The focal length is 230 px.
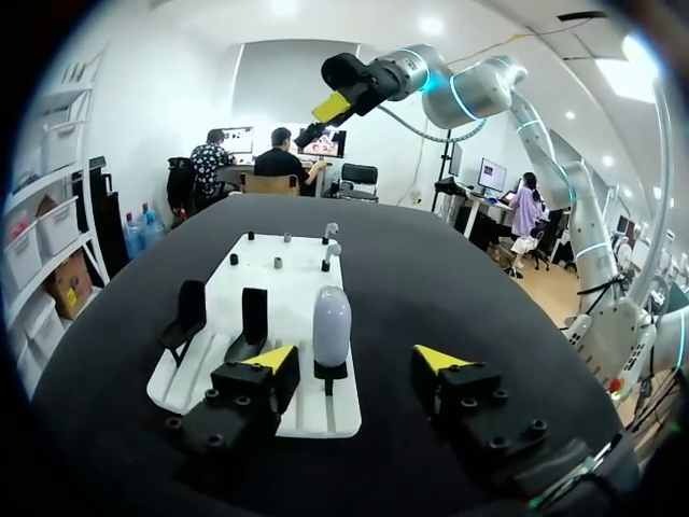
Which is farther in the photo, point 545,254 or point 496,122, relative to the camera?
point 545,254

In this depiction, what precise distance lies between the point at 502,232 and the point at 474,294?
2.54 metres

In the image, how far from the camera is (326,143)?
224.3cm

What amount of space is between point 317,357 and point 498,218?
145.42 inches

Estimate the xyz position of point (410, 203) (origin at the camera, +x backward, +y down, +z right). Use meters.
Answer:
(-2.957, -0.816, 0.760)

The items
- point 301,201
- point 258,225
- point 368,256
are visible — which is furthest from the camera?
point 301,201

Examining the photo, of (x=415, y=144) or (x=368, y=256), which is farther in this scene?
(x=415, y=144)

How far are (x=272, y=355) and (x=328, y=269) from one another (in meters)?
0.19

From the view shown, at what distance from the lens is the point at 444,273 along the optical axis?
1.114 ft

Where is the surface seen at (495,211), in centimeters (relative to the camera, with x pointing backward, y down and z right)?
(-291.3, -77.9, 214.1)

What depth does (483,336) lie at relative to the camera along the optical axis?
215mm

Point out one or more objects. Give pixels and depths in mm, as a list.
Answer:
- pale lavender earbud case (332,321): 127 mm

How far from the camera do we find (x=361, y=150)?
259.0cm

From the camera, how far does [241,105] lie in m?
2.12

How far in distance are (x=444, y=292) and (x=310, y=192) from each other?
1.88 meters

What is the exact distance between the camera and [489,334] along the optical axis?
8.61 inches

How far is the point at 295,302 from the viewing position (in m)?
0.22

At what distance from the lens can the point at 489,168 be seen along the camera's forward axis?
7.363 feet
